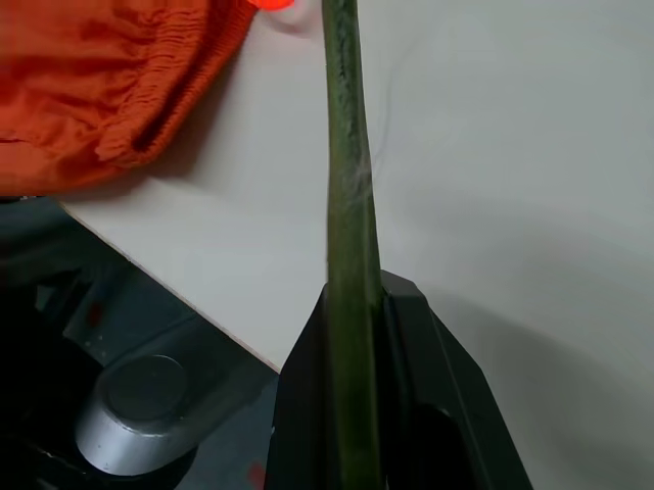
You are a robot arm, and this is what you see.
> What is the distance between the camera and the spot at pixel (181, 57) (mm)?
185 mm.
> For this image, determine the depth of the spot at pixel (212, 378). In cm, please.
34.2 cm.
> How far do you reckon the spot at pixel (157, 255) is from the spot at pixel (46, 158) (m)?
0.069 m.
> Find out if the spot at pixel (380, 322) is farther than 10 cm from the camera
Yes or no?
No.
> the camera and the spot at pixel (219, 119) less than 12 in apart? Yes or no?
Yes.
